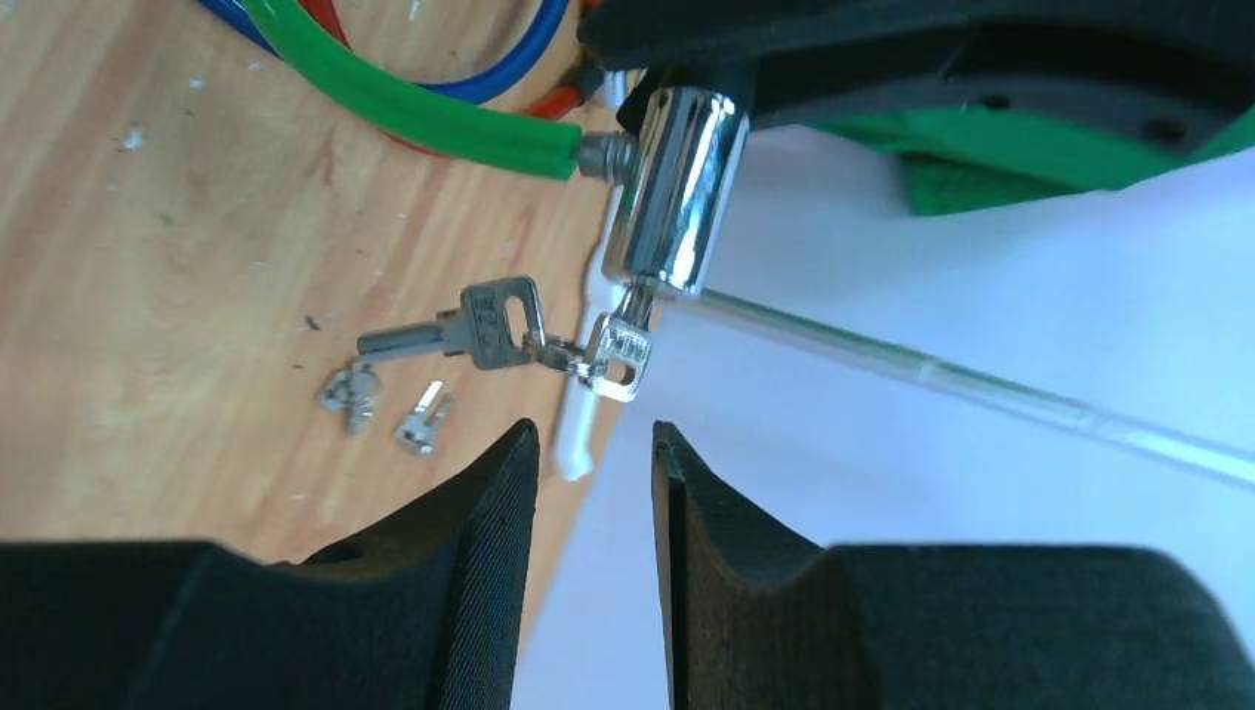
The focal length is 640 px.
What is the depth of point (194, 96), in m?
0.20
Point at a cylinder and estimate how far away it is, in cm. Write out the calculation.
Location: (694, 129)
Endpoints: (650, 284), (706, 90)
Apparent size = √((706 − 650)² + (284 − 90)²) = 202 px
Actual size ≈ 4.0 cm
Depth = focal length × actual size ÷ apparent size = 640 × 4.0 ÷ 202 = 12.7 cm
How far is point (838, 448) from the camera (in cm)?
65.1
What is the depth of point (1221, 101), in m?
0.12
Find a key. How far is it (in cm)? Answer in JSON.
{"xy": [468, 332], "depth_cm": 13.1}
